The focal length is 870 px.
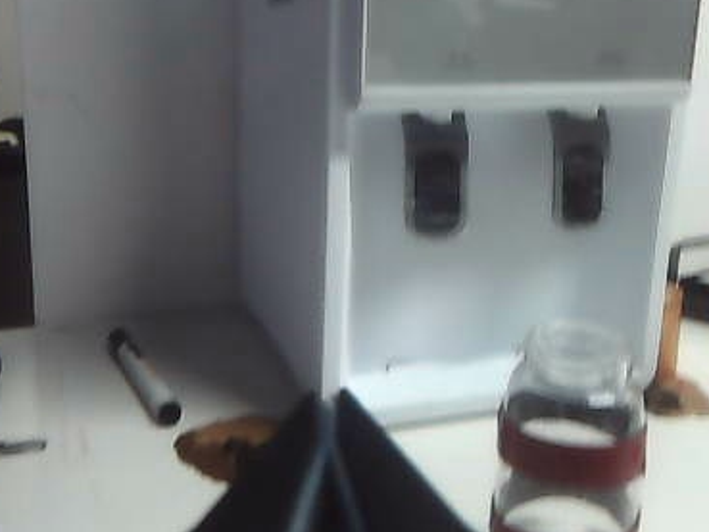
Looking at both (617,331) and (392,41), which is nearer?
(392,41)

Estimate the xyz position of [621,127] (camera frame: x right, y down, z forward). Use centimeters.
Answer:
(17.9, -9.3, 58.7)

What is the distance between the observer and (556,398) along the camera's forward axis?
381 millimetres

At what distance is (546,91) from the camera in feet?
1.720

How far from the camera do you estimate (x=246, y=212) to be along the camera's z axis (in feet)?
2.362

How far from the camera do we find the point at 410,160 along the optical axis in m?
0.531

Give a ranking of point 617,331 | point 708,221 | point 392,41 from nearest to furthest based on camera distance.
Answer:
point 392,41, point 617,331, point 708,221

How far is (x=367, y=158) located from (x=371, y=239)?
2.36 inches

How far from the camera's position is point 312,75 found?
0.521 metres

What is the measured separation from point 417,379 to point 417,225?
0.416 feet

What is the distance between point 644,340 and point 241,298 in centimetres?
34.0

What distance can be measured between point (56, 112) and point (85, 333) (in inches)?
7.14

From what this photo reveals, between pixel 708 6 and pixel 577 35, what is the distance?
42.1 centimetres

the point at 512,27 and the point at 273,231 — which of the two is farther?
the point at 273,231

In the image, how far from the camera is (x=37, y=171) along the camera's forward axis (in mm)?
695

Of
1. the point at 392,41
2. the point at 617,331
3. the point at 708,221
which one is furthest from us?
the point at 708,221

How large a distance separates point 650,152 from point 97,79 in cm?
42.2

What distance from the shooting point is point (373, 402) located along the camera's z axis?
58.3 centimetres

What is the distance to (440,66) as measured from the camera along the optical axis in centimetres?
49.7

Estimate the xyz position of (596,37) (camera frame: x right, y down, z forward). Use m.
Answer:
(0.146, -0.138, 0.525)

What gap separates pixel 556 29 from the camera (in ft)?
1.687

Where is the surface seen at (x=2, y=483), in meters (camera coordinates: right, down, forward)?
(-0.208, 0.128, 0.523)

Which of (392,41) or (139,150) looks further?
(139,150)
